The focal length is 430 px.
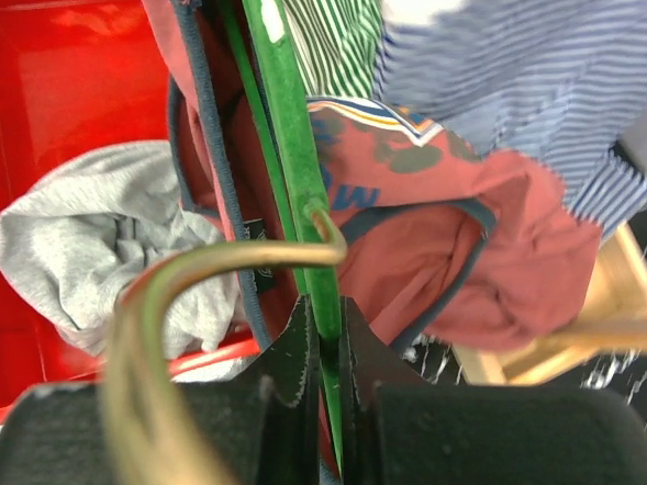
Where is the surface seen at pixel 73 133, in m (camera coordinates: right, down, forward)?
(-0.261, -0.114, 0.455)

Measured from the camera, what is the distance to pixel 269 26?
89 millimetres

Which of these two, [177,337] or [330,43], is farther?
[330,43]

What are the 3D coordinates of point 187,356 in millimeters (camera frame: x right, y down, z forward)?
(-113, 95, 359)

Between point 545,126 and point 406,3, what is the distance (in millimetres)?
216

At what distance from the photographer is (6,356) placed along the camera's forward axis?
0.363 metres

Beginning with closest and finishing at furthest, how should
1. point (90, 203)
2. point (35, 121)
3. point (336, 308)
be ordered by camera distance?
point (336, 308) → point (90, 203) → point (35, 121)

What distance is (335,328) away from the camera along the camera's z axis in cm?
10.8

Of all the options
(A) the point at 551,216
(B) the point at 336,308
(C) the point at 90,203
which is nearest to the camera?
(B) the point at 336,308

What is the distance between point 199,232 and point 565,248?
321mm

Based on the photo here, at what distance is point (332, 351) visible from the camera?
0.093m

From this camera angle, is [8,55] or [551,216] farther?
[8,55]

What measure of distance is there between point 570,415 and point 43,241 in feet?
1.437

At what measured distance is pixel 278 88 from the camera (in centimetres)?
9.2

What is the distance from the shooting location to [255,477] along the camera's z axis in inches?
1.34

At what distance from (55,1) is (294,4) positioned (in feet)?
0.851

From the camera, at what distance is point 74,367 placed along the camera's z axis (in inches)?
16.27

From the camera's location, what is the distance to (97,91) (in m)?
0.468

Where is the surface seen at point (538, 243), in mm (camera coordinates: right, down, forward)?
(179, 0, 351)

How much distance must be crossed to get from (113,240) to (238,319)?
5.57 inches

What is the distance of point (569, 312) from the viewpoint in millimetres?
393

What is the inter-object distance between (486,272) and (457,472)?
13.77 inches

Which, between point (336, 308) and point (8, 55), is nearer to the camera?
point (336, 308)
